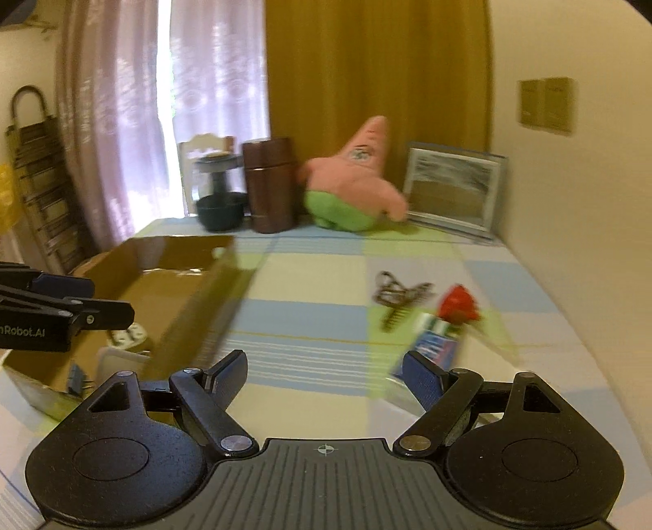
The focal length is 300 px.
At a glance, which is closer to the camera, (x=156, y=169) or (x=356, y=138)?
(x=356, y=138)

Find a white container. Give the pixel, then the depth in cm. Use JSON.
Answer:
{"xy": [122, 359], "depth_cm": 22.8}

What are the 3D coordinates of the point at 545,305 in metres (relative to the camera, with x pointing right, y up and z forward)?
(0.325, -0.035, 0.363)

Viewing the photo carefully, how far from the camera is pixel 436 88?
0.53 metres

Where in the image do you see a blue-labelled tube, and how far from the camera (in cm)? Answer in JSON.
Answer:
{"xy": [437, 346], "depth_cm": 27.5}

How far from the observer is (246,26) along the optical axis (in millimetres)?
1092

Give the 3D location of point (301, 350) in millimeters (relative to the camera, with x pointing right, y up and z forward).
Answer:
(-25, -74, 326)

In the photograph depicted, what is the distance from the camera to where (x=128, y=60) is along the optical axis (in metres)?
1.14

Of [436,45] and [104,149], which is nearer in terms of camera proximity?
[436,45]

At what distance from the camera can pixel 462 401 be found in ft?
0.24

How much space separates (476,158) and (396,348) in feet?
1.44

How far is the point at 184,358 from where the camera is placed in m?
0.29

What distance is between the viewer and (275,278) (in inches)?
18.18

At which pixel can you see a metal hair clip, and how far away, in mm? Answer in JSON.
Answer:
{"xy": [397, 296], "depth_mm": 398}

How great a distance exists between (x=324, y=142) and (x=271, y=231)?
9.01 inches

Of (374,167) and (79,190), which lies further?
(79,190)

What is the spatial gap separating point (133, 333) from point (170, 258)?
196 mm

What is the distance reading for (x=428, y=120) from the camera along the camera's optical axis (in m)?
0.57

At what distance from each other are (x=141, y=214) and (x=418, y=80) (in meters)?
1.75

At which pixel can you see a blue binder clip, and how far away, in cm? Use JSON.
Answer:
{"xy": [76, 376], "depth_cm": 24.6}

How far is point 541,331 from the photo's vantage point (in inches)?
12.61

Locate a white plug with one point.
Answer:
(128,335)
